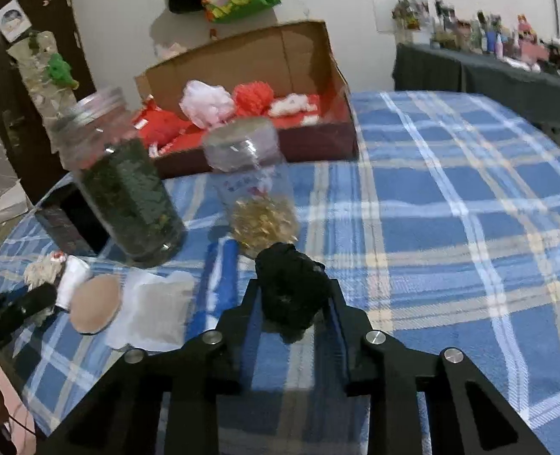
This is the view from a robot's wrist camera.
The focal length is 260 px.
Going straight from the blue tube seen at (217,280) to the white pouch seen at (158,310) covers 2 in.
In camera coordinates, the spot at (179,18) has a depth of 39 in.
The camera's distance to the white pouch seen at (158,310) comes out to 6 in.
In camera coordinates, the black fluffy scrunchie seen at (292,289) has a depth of 4 in.
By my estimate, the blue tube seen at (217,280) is 5 in from the camera.
